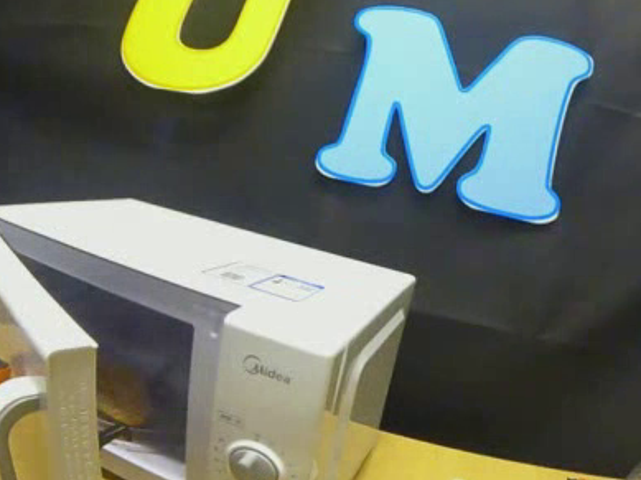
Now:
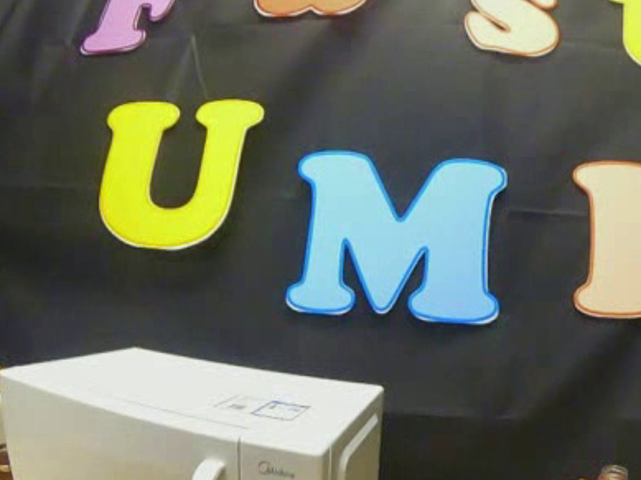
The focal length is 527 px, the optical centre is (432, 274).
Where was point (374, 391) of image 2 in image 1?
[404, 282]
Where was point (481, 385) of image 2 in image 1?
[525, 295]
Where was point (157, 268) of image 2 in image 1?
[174, 113]
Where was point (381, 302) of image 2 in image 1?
[426, 179]
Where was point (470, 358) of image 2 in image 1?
[517, 261]
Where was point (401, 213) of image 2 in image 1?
[466, 83]
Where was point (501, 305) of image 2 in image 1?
[563, 206]
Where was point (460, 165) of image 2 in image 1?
[542, 44]
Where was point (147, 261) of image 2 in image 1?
[164, 105]
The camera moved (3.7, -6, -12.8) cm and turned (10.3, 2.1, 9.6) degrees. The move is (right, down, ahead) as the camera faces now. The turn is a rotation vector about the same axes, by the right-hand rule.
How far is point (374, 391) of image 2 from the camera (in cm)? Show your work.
In image 1: (404, 282)
Lens distortion: too large to triangulate
Estimated depth ≈ 65.5 cm
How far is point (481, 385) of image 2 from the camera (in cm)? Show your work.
In image 1: (525, 295)
Lens distortion: too large to triangulate
Estimated depth ≈ 87.0 cm
